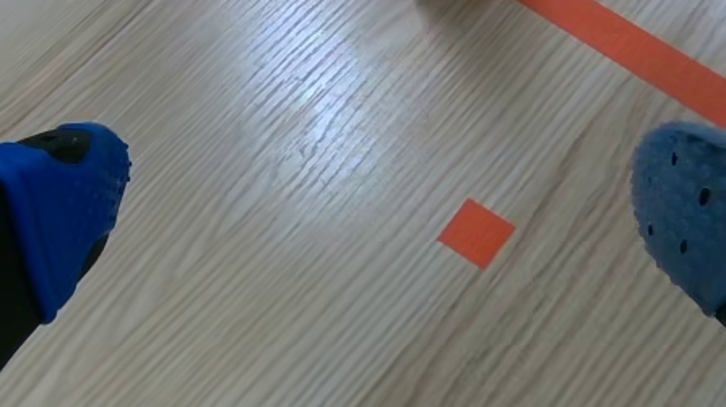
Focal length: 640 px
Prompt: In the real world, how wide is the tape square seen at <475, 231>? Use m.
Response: 0.020 m

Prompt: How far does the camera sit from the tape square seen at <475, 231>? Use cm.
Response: 22.7 cm

